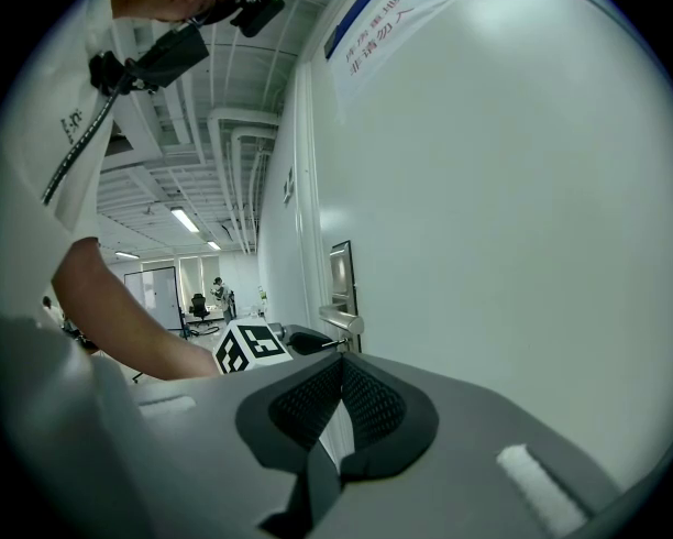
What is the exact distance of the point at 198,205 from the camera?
2.245 metres

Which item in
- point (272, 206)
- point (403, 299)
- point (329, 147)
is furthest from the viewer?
point (272, 206)

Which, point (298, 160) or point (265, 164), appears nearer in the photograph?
point (298, 160)

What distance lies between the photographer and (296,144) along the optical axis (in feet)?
1.528

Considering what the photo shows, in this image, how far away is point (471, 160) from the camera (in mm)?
103

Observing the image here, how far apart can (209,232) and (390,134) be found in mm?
4444

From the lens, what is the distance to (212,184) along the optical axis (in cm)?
185.9

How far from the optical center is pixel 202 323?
3.565 m

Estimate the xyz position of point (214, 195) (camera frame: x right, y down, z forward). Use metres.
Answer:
(-1.890, -1.152, 2.135)

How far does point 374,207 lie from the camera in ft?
0.747

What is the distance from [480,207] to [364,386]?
0.520 ft

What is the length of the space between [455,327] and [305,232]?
40.8 cm

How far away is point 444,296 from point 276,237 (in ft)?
3.535

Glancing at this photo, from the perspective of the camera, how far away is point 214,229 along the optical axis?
10.603ft

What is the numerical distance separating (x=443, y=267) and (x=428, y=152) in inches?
4.82

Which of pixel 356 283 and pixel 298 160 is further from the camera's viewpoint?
pixel 298 160

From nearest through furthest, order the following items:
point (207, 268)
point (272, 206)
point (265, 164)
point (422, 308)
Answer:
point (422, 308), point (272, 206), point (265, 164), point (207, 268)

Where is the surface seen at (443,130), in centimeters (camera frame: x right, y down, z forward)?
(10.5, -13.9, 11.7)

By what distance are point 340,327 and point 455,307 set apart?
0.146m

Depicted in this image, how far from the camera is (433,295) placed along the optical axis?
0.157 m

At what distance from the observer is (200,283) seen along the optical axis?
12.499ft

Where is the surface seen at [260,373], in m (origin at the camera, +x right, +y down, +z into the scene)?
(-0.039, 0.053, 0.073)
